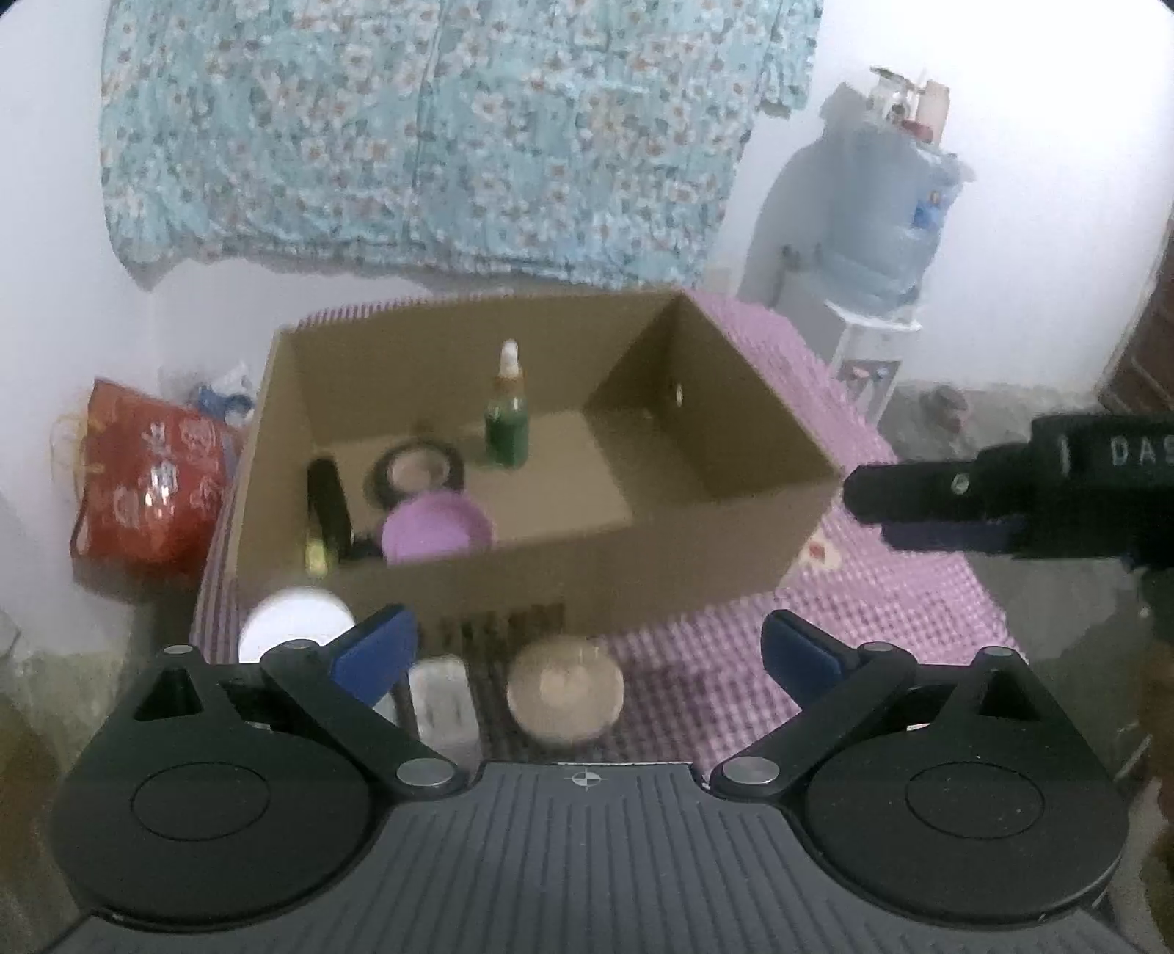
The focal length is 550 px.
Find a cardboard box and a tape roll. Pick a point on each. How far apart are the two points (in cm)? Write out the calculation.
Cardboard box: pixel (670, 488), depth ≈ 41.2 cm
Tape roll: pixel (413, 468), depth ≈ 38.0 cm
Gap in the image plane ≈ 18.7 cm
Depth gap = 41.2 - 38.0 = 3.2 cm
Straight-line distance = √(gap in the image plane² + depth gap²) = √(18.7² + 3.2²) = 19.0 cm
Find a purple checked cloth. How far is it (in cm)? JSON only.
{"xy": [698, 693], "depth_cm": 29.6}
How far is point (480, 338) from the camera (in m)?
0.387
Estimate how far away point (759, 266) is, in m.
1.153
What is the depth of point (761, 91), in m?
0.838
